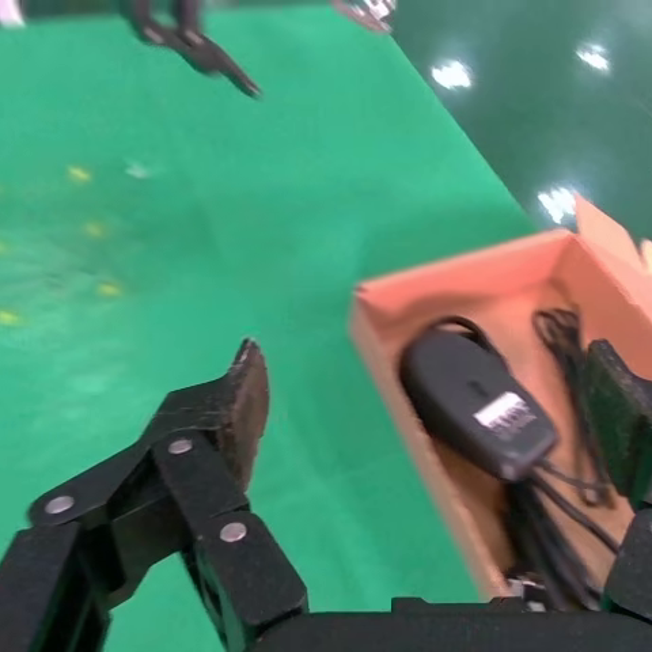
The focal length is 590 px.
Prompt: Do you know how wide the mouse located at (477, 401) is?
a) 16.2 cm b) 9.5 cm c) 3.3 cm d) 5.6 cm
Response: d

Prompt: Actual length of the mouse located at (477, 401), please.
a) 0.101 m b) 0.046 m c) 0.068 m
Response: a

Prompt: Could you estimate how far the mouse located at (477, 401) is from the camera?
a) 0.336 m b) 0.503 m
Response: a

